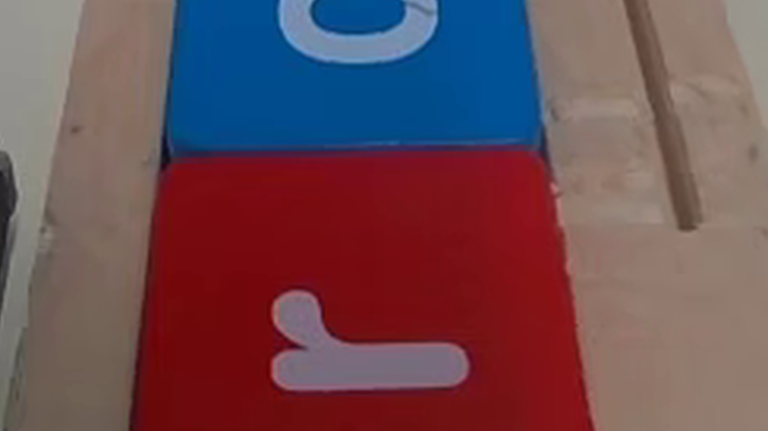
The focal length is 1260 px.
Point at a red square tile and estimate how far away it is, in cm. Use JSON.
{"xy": [363, 360], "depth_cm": 8.7}
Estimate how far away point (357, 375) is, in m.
0.09
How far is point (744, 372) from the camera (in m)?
0.09
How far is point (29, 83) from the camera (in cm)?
12.2
